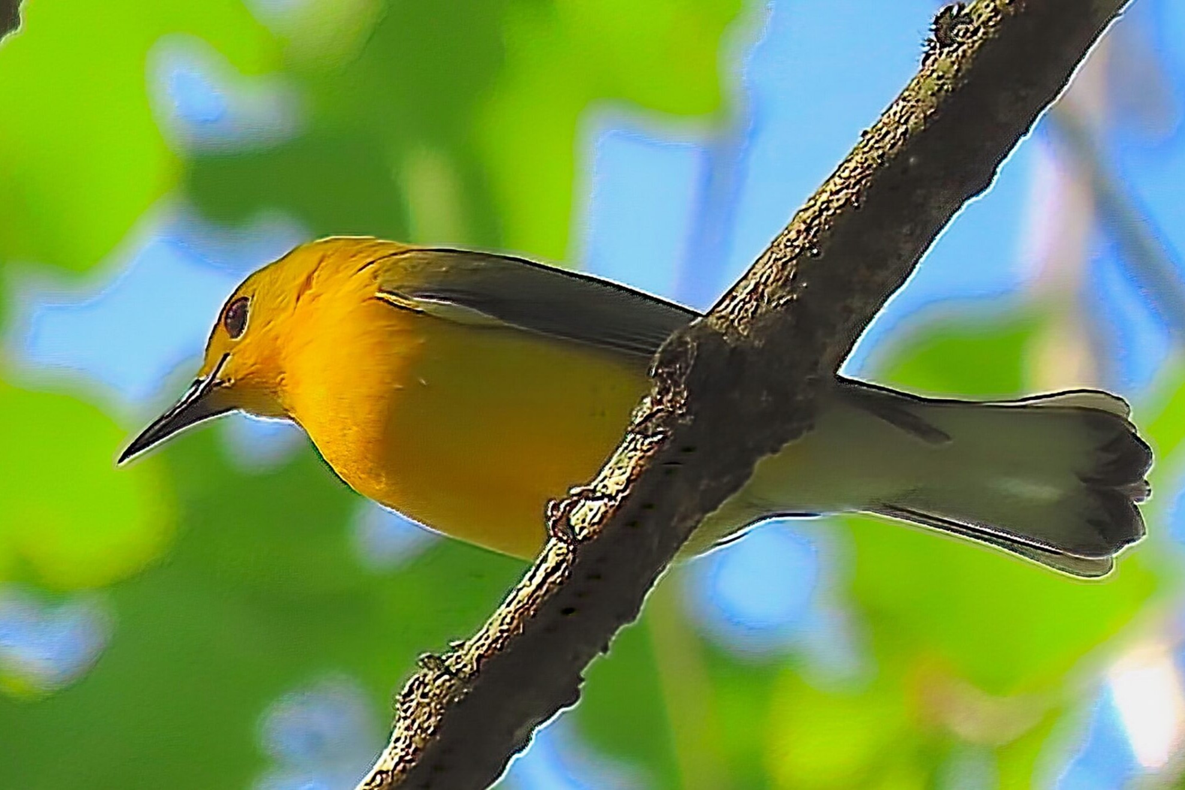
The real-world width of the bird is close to 1.4 inches.
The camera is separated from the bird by 11.6 inches.
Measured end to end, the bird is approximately 4.8 inches.
